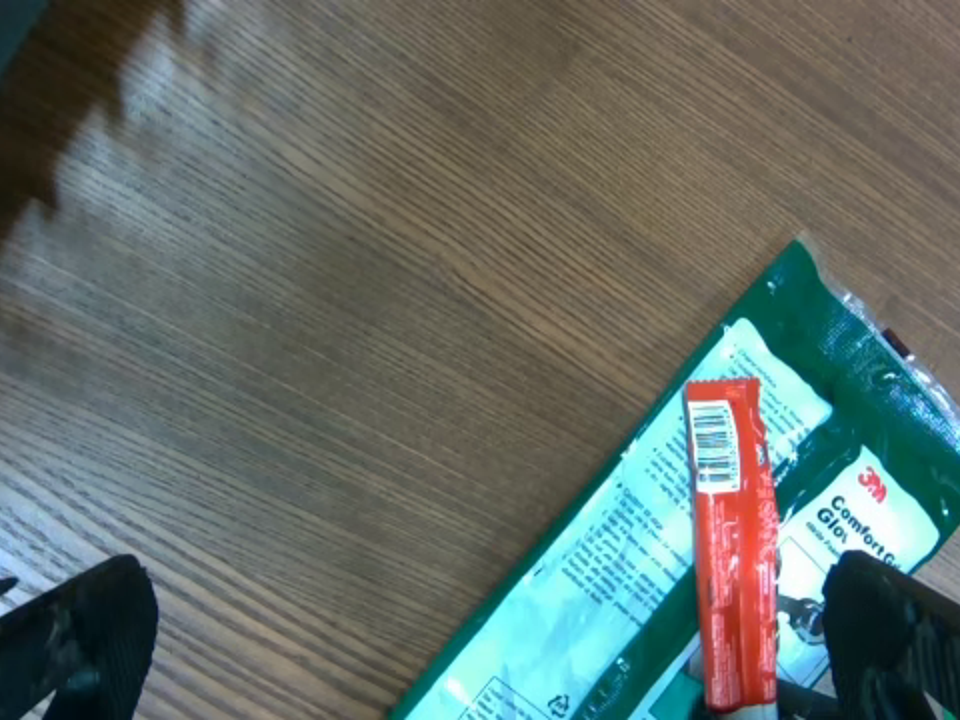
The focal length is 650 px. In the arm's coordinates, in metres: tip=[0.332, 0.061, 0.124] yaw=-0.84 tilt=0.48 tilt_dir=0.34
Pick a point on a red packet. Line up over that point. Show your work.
Red packet: at (735, 503)
Going straight down, the gripper lands at: (415, 451)
Gap right in the picture ≈ 0.110 m
Gap up in the picture ≈ -0.017 m
Picture right, in the arm's axes = (cos(yaw), sin(yaw)) = (cos(-0.84), sin(-0.84)) = (0.667, -0.745)
Picture up, in the arm's axes = (-sin(yaw), cos(yaw)) = (0.745, 0.667)
Move = gap right × picture right + gap up × picture up = 0.110 × (0.667, -0.745) + (-0.017) × (0.745, 0.667) = (0.061, -0.093) m
New position = tip + move = (0.332, 0.061) + (0.061, -0.093) = (0.393, -0.032) m
Length of the move = √(0.061² + (-0.093)²) = 0.111 m
Lined up before the move (within 0.02 m)? 0.111 ≥ 0.02, so no
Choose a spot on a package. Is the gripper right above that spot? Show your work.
Package: at (575, 649)
Going straight down, the gripper lands at: (415, 451)
Gap right in the picture ≈ 0.057 m
Gap up in the picture ≈ -0.070 m
Picture right, in the arm's axes = (cos(yaw), sin(yaw)) = (cos(-0.84), sin(-0.84)) = (0.667, -0.745)
Picture up, in the arm's axes = (-sin(yaw), cos(yaw)) = (0.745, 0.667)
Move = gap right × picture right + gap up × picture up = 0.057 × (0.667, -0.745) + (-0.070) × (0.745, 0.667) = (-0.014, -0.089) m
New position = tip + move = (0.332, 0.061) + (-0.014, -0.089) = (0.318, -0.028) m
Length of the move = √((-0.014)² + (-0.089)²) = 0.090 m
Lined up (within 0.02 m)? 0.090 ≥ 0.02, so no
